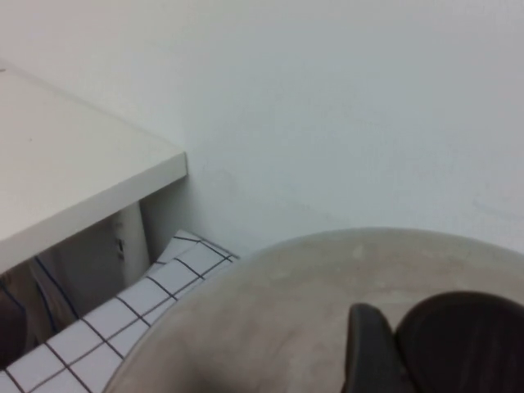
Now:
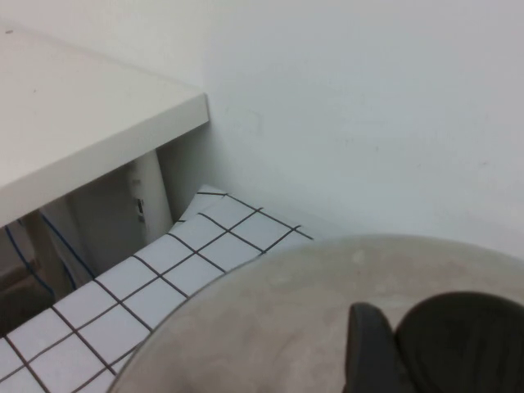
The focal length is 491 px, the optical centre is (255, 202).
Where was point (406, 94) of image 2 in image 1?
[351, 176]
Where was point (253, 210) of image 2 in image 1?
[222, 258]
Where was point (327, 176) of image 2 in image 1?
[288, 233]
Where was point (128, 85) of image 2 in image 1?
[115, 139]
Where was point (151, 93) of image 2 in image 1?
[136, 149]
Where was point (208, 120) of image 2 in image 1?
[186, 174]
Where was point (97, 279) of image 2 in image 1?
[84, 318]
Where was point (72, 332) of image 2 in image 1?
[64, 367]
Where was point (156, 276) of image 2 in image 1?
[137, 317]
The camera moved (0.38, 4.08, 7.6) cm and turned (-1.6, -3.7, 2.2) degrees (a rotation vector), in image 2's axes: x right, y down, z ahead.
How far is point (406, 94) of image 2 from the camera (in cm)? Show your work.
Same point in image 1: (351, 176)
Lens distortion: small
Without the rotation = (351, 176) rotated by (1.6, 3.7, -2.2) degrees = (383, 157)
Disparity in y = 157 − 94 = 63 px
Pixels from centre = 157 − 202 = -45 px
Depth = (focal length × move down − pixels from centre × move ahead) ÷ disparity = (491 × 4.08 − (-45) × 7.6) ÷ 63 = (2003.28 − (-342)) ÷ 63 = 2345.28 ÷ 63 = 37.2 cm
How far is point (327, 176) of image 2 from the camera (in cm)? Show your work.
Same point in image 1: (288, 233)
Lens distortion: small
Without the rotation = (288, 233) rotated by (1.6, 3.7, -2.2) degrees = (321, 218)
Disparity in y = 218 − 176 = 42 px
Pixels from centre = 218 − 202 = 16 px
Depth = (focal length × move down − pixels from centre × move ahead) ÷ disparity = (491 × 4.08 − 16 × 7.6) ÷ 42 = (2003.28 − 121.6) ÷ 42 = 1881.68 ÷ 42 = 44.8 cm
